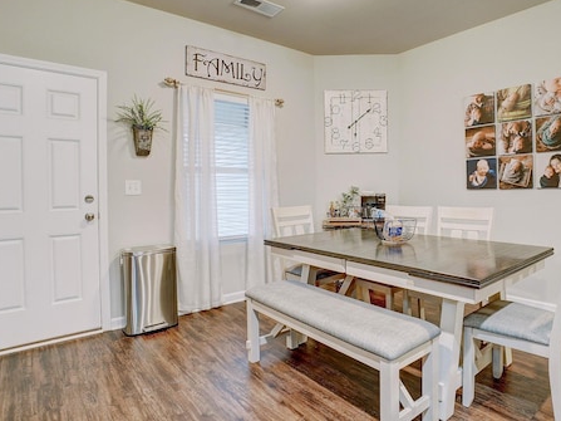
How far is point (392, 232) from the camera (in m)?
2.393
